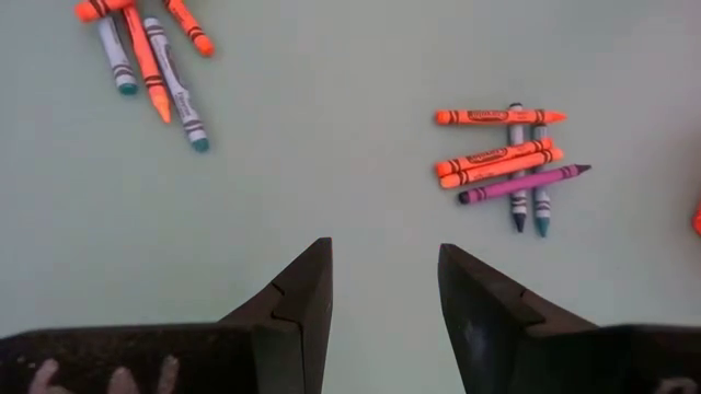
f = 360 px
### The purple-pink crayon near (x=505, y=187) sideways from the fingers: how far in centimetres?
8.7 centimetres to the right

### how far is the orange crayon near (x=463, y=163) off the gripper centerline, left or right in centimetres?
6.0 centimetres to the right

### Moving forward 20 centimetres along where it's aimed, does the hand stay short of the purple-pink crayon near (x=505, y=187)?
No

